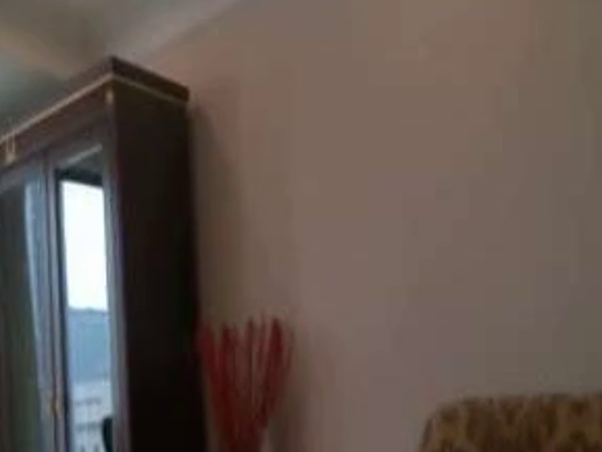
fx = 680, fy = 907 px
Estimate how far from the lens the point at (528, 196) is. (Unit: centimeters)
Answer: The camera is 216.0 centimeters from the point at (528, 196).
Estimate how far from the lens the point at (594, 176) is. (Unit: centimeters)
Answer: The camera is 204.9 centimeters from the point at (594, 176).
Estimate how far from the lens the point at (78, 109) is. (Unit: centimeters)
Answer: The camera is 294.5 centimeters from the point at (78, 109).
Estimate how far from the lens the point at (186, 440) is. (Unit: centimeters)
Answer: The camera is 280.9 centimeters from the point at (186, 440).
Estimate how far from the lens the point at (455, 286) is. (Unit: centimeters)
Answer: The camera is 227.3 centimeters from the point at (455, 286).
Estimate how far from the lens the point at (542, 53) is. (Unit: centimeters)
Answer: The camera is 218.6 centimeters from the point at (542, 53).
